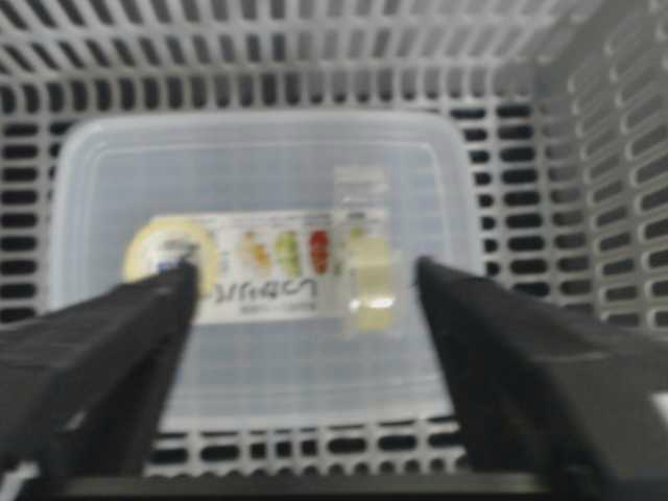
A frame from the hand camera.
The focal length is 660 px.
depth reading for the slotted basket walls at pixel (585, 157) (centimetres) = 40.6
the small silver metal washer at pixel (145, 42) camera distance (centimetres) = Not in frame.
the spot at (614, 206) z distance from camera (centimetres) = 37.9
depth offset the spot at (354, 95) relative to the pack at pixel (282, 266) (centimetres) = 10.4
